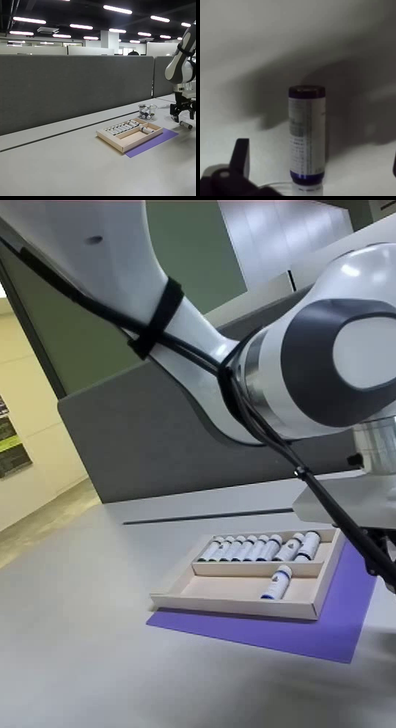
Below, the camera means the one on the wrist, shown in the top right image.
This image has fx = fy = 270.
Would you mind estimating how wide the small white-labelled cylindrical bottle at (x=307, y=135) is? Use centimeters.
2.5

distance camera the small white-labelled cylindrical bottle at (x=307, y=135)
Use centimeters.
17.8

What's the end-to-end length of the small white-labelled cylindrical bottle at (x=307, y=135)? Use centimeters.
7.4

